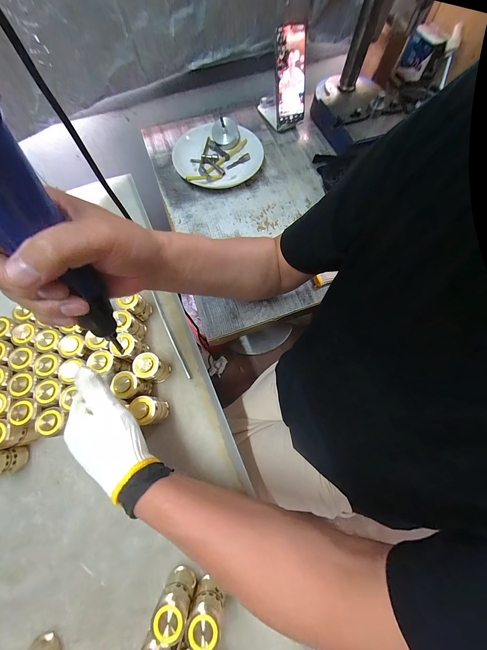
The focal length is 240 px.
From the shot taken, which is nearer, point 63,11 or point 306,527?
point 306,527

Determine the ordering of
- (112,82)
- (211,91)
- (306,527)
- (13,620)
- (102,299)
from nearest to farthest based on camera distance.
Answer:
(102,299), (306,527), (13,620), (112,82), (211,91)

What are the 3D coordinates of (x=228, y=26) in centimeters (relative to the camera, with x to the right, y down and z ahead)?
(-2.8, -57.3, 45.8)

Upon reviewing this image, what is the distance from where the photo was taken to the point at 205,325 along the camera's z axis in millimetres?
437

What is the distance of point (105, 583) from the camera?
1.041 feet

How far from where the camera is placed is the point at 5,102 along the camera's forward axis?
0.429 meters

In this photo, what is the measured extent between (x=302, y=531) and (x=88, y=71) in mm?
795

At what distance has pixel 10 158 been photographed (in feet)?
0.412

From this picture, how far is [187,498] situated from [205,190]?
21.74 inches

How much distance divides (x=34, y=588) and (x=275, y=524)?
0.349 meters

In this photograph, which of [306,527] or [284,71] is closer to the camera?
[306,527]

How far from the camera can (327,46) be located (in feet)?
1.765

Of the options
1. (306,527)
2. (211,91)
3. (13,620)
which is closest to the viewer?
(306,527)

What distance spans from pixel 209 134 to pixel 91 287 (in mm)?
543

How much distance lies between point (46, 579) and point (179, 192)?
26.91 inches

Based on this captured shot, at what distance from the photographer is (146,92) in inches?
20.62

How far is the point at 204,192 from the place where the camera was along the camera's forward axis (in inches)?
20.83

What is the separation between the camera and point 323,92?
57.5 cm

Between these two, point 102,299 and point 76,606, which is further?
point 76,606

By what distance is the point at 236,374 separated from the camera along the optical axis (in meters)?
1.167

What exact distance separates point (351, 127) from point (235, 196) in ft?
0.985

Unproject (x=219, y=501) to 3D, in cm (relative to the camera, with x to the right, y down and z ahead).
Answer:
(-2.5, 18.5, 25.1)

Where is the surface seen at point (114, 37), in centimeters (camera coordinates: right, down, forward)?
(-21.7, -48.3, 40.1)
